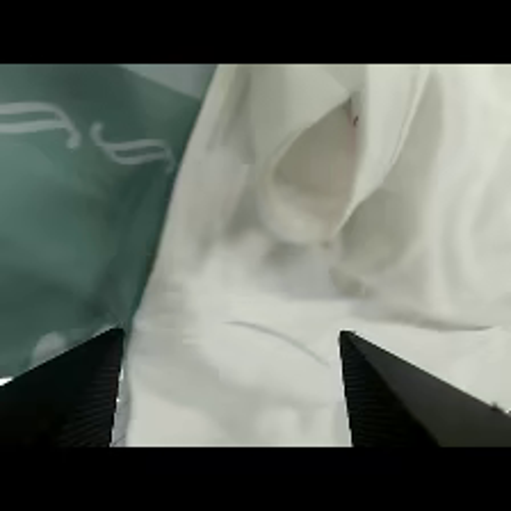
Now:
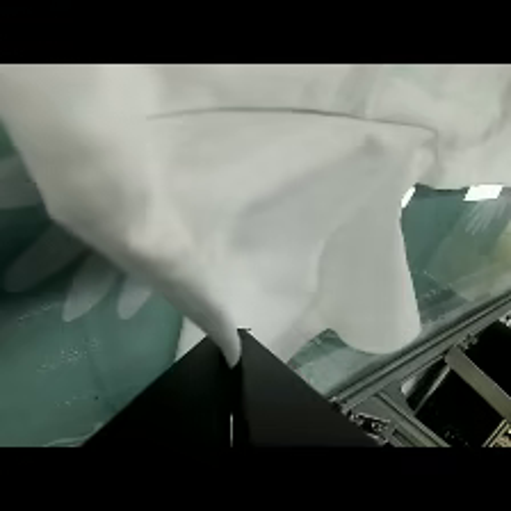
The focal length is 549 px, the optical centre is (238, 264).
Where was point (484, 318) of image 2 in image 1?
out of view
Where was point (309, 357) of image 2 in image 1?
out of view
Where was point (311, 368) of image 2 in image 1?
out of view
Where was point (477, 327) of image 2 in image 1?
out of view
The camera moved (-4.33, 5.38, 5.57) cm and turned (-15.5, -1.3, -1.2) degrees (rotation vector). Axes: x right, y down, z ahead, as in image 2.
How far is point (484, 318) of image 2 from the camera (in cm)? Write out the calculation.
Match in image 1: out of view, so can't triangulate
Estimated depth ≈ 61.5 cm
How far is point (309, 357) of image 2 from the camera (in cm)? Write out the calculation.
Match in image 1: out of view, so can't triangulate
Estimated depth ≈ 31.5 cm
